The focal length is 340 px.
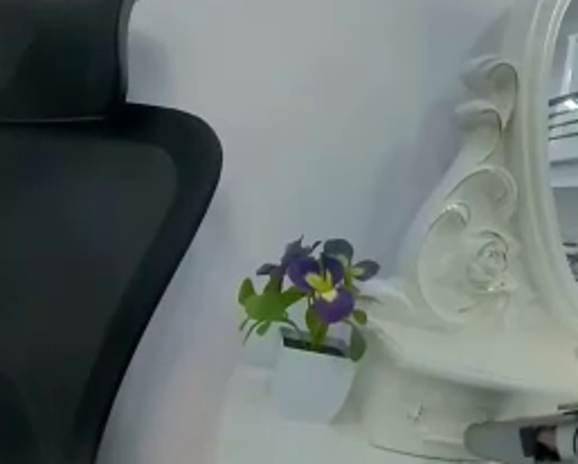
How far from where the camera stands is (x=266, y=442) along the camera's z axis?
8.90 inches

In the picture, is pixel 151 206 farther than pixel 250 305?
Yes

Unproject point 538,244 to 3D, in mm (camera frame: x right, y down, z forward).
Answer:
(297, -1, 347)

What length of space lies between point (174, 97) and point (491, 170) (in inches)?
14.94

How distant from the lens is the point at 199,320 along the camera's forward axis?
408 millimetres

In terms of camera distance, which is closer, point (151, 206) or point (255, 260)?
point (151, 206)

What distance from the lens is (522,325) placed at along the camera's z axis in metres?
0.358

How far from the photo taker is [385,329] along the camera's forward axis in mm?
294

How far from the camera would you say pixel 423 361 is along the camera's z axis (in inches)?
8.76

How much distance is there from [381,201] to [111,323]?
1.075ft

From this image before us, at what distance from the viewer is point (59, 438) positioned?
9.21 inches

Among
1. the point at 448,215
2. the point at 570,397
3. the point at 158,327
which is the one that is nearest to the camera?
the point at 570,397

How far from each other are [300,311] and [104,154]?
23.4cm

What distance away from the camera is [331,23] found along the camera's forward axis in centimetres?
43.2

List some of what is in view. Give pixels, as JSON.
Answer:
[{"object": "black office chair", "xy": [14, 275]}]

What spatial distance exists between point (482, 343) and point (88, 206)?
443 millimetres

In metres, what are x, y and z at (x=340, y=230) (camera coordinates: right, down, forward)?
(0.063, -0.003, 0.425)

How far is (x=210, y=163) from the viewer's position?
31.5 cm
